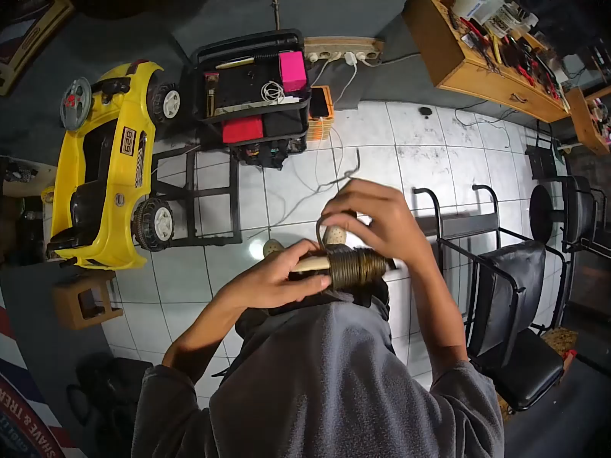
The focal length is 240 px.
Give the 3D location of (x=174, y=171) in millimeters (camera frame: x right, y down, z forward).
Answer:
(-801, -358, 1249)

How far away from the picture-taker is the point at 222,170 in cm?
125.1

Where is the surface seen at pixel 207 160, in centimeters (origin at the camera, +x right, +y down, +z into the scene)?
(-57.6, -40.9, 125.5)

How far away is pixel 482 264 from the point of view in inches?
29.64

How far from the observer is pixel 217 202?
49.69 inches

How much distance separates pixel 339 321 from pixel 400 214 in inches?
7.03

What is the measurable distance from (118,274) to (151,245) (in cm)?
119.8

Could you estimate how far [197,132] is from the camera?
4.140 feet

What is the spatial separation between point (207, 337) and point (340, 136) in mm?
1242

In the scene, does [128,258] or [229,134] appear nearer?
[128,258]

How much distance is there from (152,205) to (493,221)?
1651 mm

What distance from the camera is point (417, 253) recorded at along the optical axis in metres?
0.240

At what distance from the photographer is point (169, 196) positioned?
4.123 feet

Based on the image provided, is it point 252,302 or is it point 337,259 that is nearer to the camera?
point 252,302

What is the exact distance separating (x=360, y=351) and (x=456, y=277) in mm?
1397

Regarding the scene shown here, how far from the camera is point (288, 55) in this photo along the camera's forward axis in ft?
1.973

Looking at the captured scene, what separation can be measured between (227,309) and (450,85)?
795mm

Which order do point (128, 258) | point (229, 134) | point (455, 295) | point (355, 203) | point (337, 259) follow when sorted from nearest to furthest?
point (355, 203), point (337, 259), point (128, 258), point (229, 134), point (455, 295)

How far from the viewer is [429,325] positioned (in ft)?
0.985

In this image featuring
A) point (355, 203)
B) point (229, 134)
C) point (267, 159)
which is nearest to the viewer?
point (355, 203)

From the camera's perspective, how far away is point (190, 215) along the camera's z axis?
1.254 metres

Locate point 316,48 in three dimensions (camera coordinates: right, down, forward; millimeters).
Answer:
(43, -624, 634)

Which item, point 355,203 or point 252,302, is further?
point 252,302
